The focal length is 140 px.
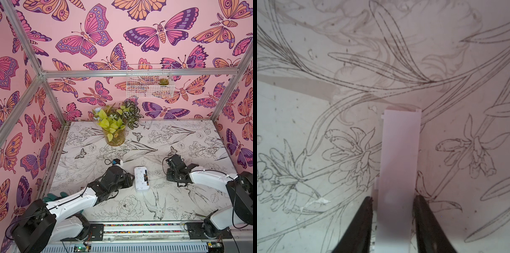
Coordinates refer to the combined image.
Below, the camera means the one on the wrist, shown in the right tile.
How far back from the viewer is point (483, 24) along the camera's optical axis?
8.3 cm

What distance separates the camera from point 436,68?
89 millimetres

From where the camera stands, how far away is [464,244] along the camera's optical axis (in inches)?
3.72

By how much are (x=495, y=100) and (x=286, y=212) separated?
0.163 metres

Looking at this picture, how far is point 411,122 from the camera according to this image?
91 millimetres

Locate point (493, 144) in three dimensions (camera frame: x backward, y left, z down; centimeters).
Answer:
(-8.7, -7.1, 1.1)

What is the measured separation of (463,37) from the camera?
0.085 meters

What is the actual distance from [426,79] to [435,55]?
0.61 inches

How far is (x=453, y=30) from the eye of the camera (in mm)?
86

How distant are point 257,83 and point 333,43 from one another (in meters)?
0.061

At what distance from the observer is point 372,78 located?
0.095 meters

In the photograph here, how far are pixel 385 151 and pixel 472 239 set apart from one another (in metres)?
0.081

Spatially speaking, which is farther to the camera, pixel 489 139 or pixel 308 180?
pixel 308 180

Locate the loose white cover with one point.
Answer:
(400, 153)

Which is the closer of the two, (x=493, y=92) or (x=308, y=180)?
(x=493, y=92)

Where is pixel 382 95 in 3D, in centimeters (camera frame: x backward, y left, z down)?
(-9.5, 0.0, -2.0)

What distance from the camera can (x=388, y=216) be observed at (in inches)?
3.86
